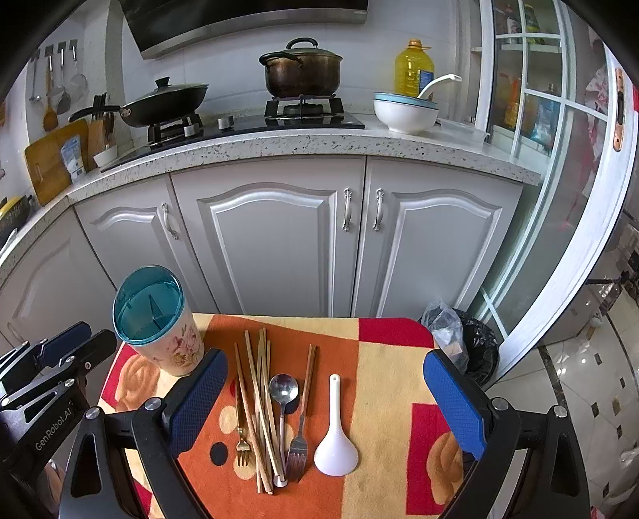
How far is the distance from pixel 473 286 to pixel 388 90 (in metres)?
0.806

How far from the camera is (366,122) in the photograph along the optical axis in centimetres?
53.8

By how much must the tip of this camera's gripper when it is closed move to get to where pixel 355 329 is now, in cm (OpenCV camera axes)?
(5.4, 4.0, 26.9)

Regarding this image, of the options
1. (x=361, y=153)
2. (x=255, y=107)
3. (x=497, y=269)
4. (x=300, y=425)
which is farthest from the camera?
(x=255, y=107)

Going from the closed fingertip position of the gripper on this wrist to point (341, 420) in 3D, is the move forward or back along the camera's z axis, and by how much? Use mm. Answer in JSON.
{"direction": "forward", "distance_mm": 162}

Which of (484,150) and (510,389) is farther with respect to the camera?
(510,389)

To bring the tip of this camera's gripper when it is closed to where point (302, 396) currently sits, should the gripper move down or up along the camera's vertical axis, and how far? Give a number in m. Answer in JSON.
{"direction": "down", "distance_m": 0.122}

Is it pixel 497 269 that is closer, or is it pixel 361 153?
pixel 361 153

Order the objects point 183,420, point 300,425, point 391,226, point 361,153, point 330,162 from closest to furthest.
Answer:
point 183,420, point 300,425, point 361,153, point 330,162, point 391,226

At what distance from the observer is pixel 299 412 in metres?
0.299

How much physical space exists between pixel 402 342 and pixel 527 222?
1.768 ft

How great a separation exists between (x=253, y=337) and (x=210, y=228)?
0.328 m

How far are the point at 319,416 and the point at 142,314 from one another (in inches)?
11.87

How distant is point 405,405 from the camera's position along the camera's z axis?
300 mm

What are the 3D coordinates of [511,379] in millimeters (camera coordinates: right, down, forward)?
(767, 391, 720)

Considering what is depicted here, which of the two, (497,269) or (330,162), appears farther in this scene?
(497,269)

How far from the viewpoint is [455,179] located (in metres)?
0.463

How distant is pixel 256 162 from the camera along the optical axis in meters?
0.446

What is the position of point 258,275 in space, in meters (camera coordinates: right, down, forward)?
(-0.177, -0.021, 0.670)

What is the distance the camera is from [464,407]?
0.226ft

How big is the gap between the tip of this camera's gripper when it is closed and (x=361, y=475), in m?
0.233

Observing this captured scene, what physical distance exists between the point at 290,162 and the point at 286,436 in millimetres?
478

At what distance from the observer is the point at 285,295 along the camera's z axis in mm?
727

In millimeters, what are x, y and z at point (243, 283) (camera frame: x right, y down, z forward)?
(-229, 1, 693)

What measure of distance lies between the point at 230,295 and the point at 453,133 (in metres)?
0.850

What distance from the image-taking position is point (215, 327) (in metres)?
0.401

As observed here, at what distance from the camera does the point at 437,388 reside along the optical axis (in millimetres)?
93
